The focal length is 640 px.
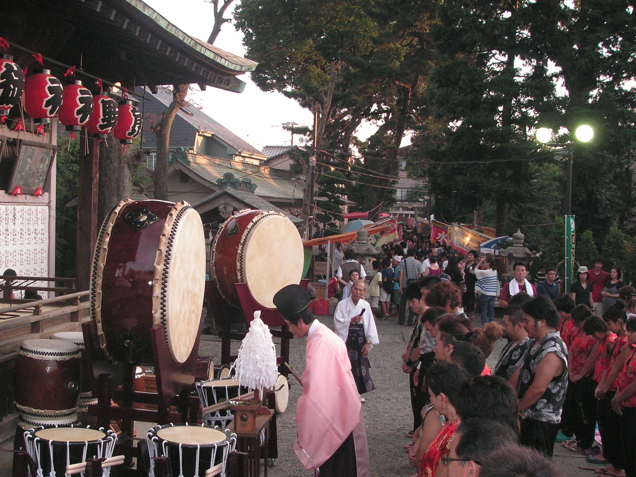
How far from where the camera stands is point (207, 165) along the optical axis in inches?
840

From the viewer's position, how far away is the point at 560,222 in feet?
57.8

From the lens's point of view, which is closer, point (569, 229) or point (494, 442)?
point (494, 442)

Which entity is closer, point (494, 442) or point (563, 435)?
point (494, 442)

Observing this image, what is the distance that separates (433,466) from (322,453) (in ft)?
4.84

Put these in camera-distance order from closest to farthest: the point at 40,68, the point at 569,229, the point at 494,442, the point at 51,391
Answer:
the point at 494,442 → the point at 51,391 → the point at 40,68 → the point at 569,229

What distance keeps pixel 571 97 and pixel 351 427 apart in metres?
21.1

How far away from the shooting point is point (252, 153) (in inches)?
1178

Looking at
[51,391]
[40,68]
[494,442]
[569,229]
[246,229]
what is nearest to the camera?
[494,442]

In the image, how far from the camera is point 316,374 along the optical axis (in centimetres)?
414

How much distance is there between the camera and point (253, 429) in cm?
421

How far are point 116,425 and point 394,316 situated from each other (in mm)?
10536

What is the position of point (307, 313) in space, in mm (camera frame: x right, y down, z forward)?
(-69, 512, 4378)

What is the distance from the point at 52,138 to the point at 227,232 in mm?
3309

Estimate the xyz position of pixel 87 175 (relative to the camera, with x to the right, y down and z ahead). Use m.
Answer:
(-2.54, -0.70, 7.07)

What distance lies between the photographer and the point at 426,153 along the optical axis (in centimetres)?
2498

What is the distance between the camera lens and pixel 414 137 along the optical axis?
102 feet

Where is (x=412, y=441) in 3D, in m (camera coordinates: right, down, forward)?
(0.88, 1.88, 5.95)

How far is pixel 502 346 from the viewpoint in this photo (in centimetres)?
1122

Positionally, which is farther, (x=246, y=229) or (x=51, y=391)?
(x=246, y=229)

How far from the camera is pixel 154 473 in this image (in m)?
3.56

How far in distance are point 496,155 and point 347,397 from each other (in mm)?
20491

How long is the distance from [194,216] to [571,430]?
13.6 feet
